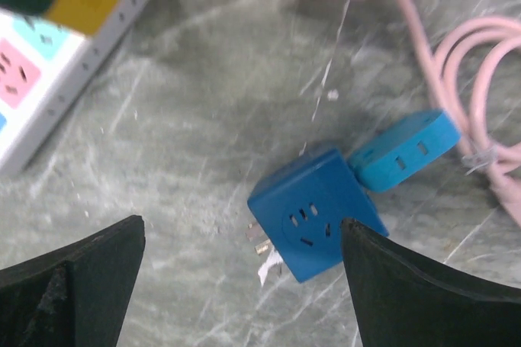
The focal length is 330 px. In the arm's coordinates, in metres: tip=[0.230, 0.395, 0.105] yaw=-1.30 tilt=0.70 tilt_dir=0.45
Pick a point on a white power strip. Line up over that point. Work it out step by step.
White power strip: pixel (10, 69)
Spot straight below the gripper: (253, 203)
Gap right in the image ≈ -0.165 m
Gap up in the image ≈ 0.079 m
Image right, in the arm's axes = (cos(yaw), sin(yaw)) = (cos(-1.30), sin(-1.30)) = (0.267, -0.964)
Image up, in the arm's axes = (-sin(yaw), cos(yaw)) = (0.964, 0.267)
Move = gap right * image right + gap up * image up = -0.165 * (0.267, -0.964) + 0.079 * (0.964, 0.267) = (0.032, 0.180) m
Target = tip + move = (0.230, 0.395) + (0.032, 0.180) = (0.262, 0.575) m
Length of the move = sqrt(0.032^2 + 0.180^2) = 0.183 m
Lined up to begin with (within 0.02 m)? 0.183 >= 0.02, so no
